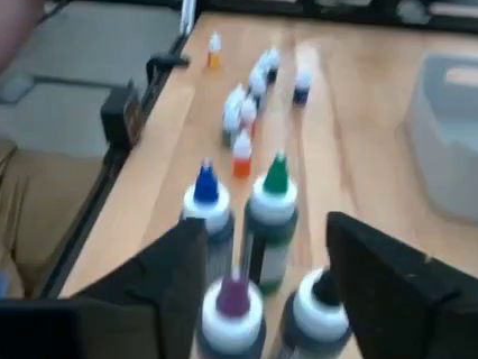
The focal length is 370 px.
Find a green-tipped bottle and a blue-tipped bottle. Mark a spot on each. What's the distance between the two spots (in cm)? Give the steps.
Green-tipped bottle: pixel (272, 211), depth: about 21.3 cm
Blue-tipped bottle: pixel (207, 201), depth: about 20.4 cm
Offset in the image plane: about 3.8 cm
Depth offset = 21.3 - 20.4 = 0.9 cm
Straight-line distance = sqrt(offset in the image plane^2 + depth offset^2) = sqrt(3.8^2 + 0.9^2) = 3.9 cm
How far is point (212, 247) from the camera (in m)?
0.215
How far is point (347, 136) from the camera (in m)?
0.436
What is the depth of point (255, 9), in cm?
71.9
